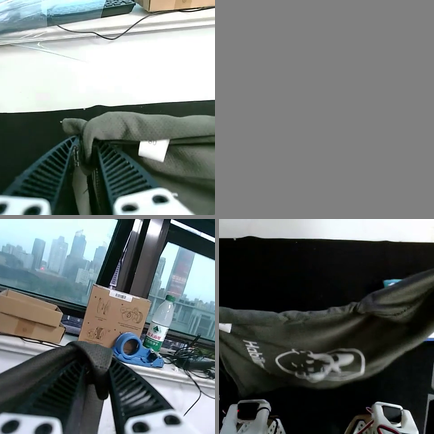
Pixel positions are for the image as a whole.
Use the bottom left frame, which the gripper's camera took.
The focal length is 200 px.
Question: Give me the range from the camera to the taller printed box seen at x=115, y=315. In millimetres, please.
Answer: 618 mm

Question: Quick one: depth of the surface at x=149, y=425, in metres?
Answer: 0.074 m

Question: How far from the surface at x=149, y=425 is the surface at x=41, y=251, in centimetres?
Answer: 85.2 cm

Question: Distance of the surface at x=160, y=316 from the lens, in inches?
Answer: 27.2 in

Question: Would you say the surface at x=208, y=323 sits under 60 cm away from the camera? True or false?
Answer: false

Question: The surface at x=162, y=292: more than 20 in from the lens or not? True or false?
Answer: true

